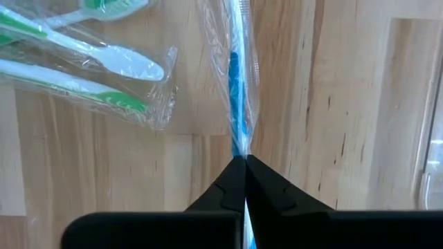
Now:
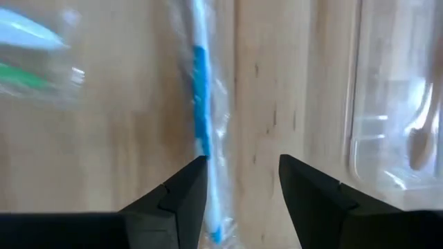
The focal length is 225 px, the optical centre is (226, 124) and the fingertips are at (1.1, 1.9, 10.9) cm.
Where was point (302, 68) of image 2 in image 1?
[375, 101]
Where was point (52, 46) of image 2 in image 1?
[155, 77]
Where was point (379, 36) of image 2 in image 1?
out of view
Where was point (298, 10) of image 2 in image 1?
[375, 46]
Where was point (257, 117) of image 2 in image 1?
[326, 147]
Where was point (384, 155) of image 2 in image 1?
out of view
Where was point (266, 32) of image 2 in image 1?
[341, 67]
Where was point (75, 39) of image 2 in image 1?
[173, 70]
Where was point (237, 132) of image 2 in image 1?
[306, 160]
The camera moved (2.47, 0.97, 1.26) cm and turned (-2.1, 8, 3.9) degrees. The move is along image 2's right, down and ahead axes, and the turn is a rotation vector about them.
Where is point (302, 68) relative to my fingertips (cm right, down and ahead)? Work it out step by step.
Match in image 1: (375, 101)
Lens distortion: small
Without the rotation = (375, 101) rotated by (2.1, -8, -3.9) degrees = (332, 86)
Parallax in x = 332 - 302 = 30 px
Pixels from centre = 332 - 226 = 106 px
Depth = (focal length × move right - pixels from centre × move ahead) / parallax = (225 × 2.47 - 106 × 1.26) / 30 = (555.75 - 133.56) / 30 = 422.19 / 30 = 14.1 cm
Right of the camera = (x - centre x) × depth / focal length = (302 - 226) × 14.1 / 225 = 4.8 cm
Down from the camera = (y - centre y) × depth / focal length = (68 - 124) × 14.1 / 225 = -3.5 cm
Offset = (right, down, depth) - fingertips = (4.8, -3.5, 14.1) - (1.1, 1.9, 10.9) = (3.7, -5.4, 3.2) cm
Between the fingers? no
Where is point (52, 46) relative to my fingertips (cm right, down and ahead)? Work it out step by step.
Match in image 1: (155, 77)
Lens distortion: small
Without the rotation = (155, 77) rotated by (2.1, -8, -3.9) degrees = (114, 72)
Parallax in x = 114 - 52 = 62 px
Pixels from centre = 114 - 226 = -112 px
Depth = (focal length × move right - pixels from centre × move ahead) / parallax = (225 × 2.47 - (-112) × 1.26) / 62 = (555.75 - (-141.12)) / 62 = 696.87 / 62 = 11.2 cm
Right of the camera = (x - centre x) × depth / focal length = (52 - 226) × 11.2 / 225 = -8.7 cm
Down from the camera = (y - centre y) × depth / focal length = (46 - 124) × 11.2 / 225 = -3.9 cm
Offset = (right, down, depth) - fingertips = (-8.7, -3.9, 11.2) - (1.1, 1.9, 10.9) = (-9.8, -5.8, 0.3) cm
Between the fingers? no
